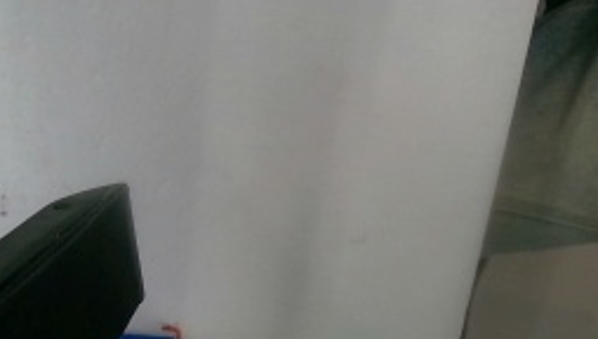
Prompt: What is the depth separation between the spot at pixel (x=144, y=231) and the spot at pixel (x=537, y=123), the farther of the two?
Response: The depth of the spot at pixel (x=537, y=123) minus the depth of the spot at pixel (x=144, y=231) comes out to 10.5 cm.

